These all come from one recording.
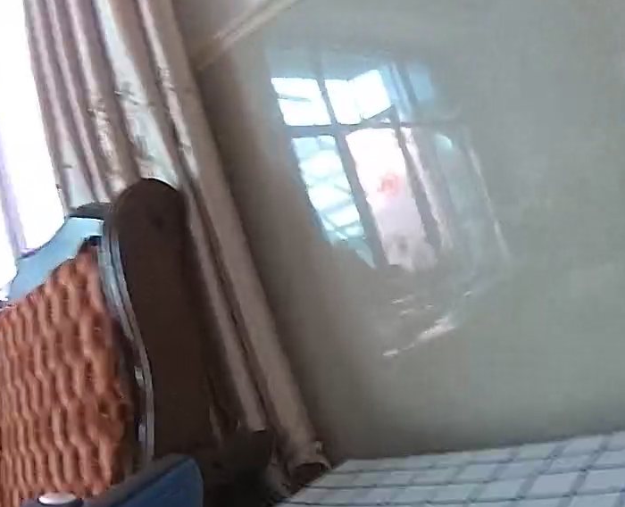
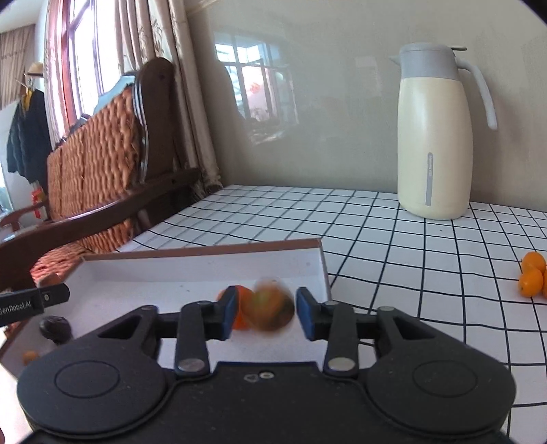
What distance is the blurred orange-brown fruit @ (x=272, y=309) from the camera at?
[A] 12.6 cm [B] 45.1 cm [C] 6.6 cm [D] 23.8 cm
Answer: A
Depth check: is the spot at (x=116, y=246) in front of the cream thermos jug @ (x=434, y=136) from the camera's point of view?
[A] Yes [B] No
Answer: B
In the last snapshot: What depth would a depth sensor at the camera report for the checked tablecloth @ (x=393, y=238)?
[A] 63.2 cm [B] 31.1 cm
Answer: B
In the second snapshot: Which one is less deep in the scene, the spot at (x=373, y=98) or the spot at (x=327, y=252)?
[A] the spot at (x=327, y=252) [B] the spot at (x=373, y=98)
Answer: A
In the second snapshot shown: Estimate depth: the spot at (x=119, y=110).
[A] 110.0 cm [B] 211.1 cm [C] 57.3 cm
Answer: C
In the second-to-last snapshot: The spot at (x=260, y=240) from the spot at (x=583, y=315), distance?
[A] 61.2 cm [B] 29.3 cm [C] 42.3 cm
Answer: C
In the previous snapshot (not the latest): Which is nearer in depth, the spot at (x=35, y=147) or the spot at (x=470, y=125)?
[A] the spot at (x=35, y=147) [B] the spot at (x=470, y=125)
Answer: B
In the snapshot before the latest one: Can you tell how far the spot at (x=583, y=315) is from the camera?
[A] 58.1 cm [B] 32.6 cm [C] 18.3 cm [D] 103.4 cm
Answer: A
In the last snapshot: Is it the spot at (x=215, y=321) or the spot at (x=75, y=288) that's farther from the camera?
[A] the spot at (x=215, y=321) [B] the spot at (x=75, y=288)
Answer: B
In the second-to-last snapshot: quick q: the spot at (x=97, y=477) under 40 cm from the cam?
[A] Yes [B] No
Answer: B
